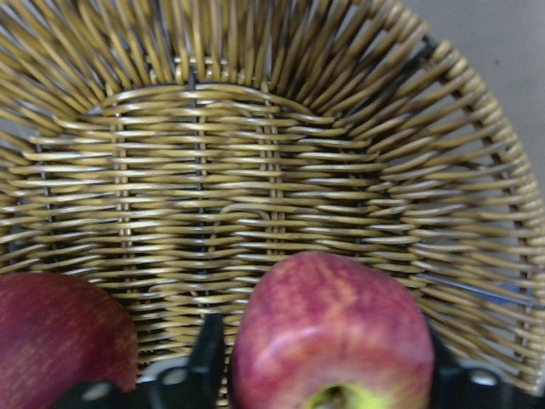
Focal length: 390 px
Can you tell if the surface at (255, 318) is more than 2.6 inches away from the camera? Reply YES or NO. YES
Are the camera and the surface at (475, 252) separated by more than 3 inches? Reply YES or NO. YES
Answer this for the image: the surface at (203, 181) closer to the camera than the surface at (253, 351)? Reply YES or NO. NO
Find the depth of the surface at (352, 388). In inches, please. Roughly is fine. 5
